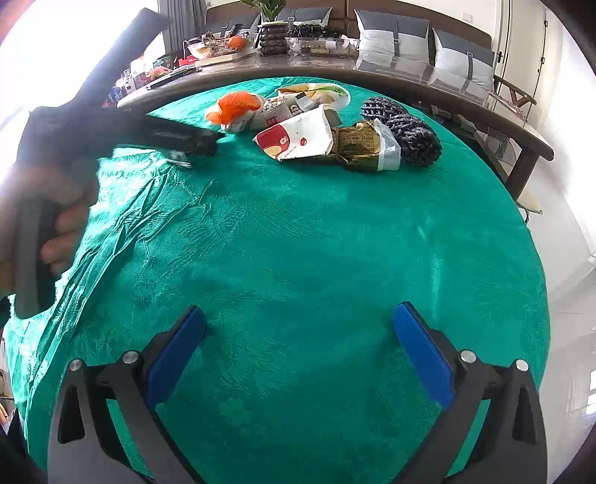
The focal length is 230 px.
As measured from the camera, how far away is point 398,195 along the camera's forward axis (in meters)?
0.160

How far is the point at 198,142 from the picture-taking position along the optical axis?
134 millimetres

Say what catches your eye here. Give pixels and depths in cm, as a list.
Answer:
- orange bag (235,106): 17.1 cm
- crumpled gold wrapper (360,145): 16.3 cm

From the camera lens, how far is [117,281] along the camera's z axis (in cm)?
11.9

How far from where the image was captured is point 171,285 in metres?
0.119

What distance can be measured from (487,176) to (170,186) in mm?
329

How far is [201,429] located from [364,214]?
0.517 feet

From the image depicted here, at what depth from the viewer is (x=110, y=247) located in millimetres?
135

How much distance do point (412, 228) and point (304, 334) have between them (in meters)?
0.099

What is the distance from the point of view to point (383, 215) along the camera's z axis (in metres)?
0.148

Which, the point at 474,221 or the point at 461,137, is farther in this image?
the point at 461,137

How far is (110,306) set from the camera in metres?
0.108

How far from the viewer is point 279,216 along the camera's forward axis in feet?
0.486

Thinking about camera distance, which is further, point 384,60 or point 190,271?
point 384,60

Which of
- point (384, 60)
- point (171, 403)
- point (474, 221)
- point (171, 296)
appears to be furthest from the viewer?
point (384, 60)

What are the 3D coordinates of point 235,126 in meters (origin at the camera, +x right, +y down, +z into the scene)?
(-0.060, -0.117, 0.197)

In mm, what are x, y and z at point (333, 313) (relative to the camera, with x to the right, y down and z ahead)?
(18, 33, 110)

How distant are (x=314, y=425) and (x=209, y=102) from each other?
1.434ft
